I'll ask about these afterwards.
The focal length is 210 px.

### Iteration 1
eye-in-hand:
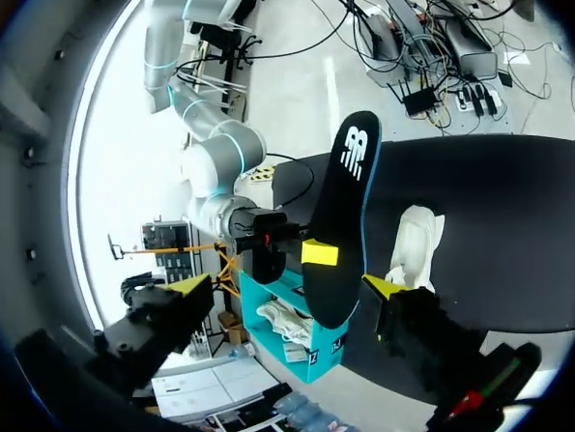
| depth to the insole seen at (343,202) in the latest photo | 209 mm |

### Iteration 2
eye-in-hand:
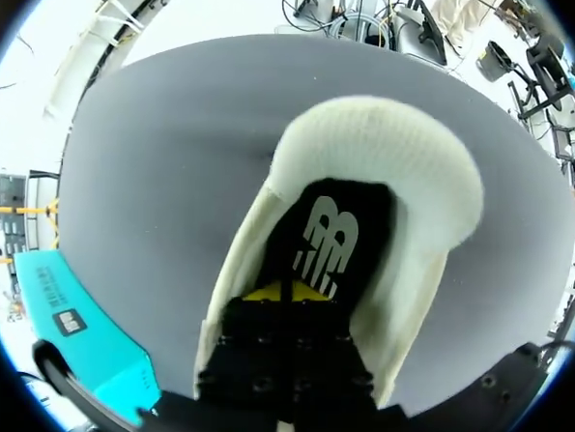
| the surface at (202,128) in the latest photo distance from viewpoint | 159 mm |
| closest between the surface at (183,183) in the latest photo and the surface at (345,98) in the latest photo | the surface at (345,98) in the latest photo |

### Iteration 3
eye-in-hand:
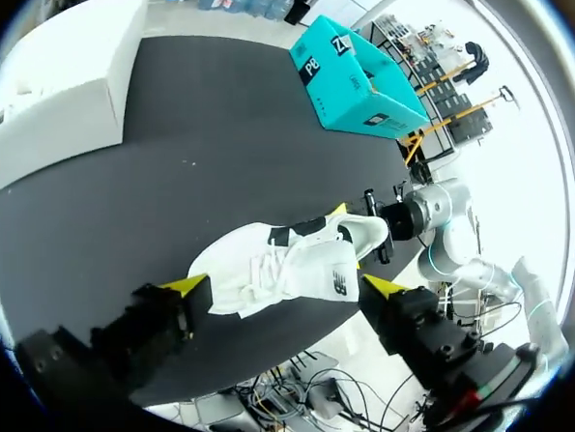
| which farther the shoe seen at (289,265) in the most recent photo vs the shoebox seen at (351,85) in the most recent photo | the shoebox |
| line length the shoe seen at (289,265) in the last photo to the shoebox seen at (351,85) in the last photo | 357 mm |
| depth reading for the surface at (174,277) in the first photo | 2396 mm |
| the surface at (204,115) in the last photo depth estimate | 296 mm |
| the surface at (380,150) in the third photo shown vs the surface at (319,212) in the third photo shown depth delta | 180 mm |
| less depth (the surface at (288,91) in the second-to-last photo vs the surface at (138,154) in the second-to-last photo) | the surface at (288,91) in the second-to-last photo |
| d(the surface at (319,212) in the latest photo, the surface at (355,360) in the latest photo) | 1582 mm |
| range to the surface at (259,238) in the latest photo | 257 mm |
